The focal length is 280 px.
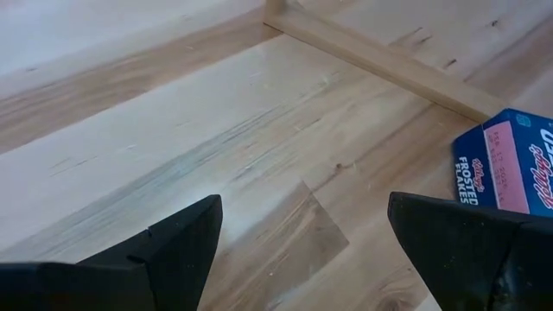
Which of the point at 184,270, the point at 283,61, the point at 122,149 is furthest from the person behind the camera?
the point at 283,61

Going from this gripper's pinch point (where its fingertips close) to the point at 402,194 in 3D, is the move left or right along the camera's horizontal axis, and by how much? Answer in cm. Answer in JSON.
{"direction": "right", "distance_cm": 3.3}

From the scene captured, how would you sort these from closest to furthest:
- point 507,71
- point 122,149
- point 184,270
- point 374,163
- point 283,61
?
point 184,270 → point 122,149 → point 374,163 → point 283,61 → point 507,71

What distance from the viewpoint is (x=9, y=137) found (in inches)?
5.45

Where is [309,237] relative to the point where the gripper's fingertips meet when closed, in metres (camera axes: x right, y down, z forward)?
(0.006, 0.021, 0.034)

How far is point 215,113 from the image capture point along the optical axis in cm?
16.5

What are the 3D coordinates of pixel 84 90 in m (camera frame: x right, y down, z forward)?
(-0.110, -0.039, 0.157)

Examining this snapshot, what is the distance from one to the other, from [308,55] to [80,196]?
0.16 meters

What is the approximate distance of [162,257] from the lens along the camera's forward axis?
65 mm

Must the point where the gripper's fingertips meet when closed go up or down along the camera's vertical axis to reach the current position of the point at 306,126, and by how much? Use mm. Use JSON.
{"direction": "up", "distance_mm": 39}

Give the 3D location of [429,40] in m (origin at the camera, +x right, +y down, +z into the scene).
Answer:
(0.124, -0.097, 0.229)

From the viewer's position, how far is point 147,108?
0.523 ft

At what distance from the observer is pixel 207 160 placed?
0.499 ft

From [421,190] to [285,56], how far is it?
0.12 meters

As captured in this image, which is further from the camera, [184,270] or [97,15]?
[97,15]

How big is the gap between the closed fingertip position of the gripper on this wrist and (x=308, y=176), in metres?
0.05

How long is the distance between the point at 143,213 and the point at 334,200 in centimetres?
9.8

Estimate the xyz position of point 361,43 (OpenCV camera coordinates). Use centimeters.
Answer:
(6.0, -8.4, 20.4)

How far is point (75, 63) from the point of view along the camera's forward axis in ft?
0.53

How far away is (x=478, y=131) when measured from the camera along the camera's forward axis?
0.16 meters

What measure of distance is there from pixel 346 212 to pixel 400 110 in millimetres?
87

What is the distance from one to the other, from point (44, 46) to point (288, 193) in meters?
0.17

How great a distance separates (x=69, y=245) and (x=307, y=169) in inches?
4.72

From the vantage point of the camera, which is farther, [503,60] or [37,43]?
[503,60]

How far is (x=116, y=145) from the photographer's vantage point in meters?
0.15

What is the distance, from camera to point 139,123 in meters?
0.15
